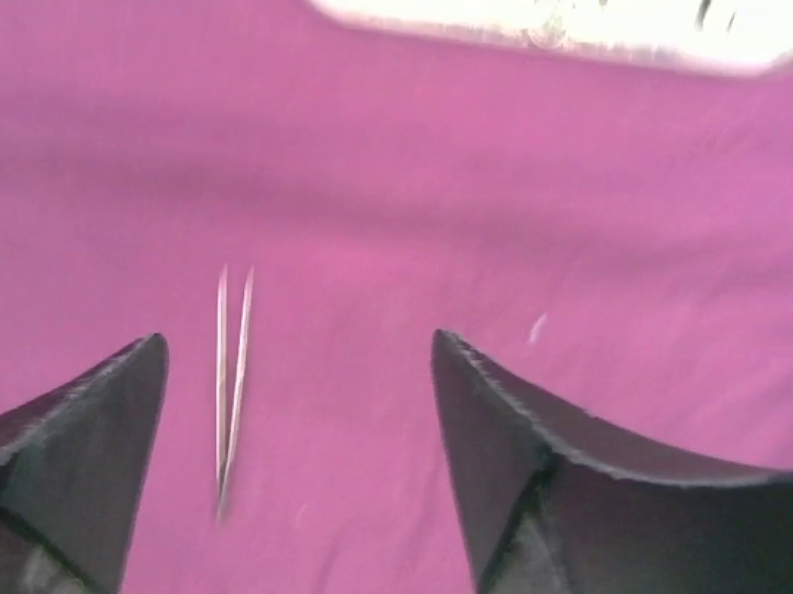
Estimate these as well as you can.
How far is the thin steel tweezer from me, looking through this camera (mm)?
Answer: I'd estimate 290 mm.
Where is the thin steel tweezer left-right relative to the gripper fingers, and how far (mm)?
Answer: That's 45 mm to the left.
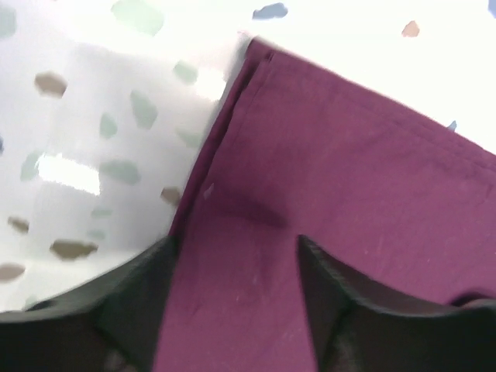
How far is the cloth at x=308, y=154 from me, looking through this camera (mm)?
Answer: I'd estimate 159 mm.
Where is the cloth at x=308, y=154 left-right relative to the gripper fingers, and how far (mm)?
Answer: That's 38 mm to the right.
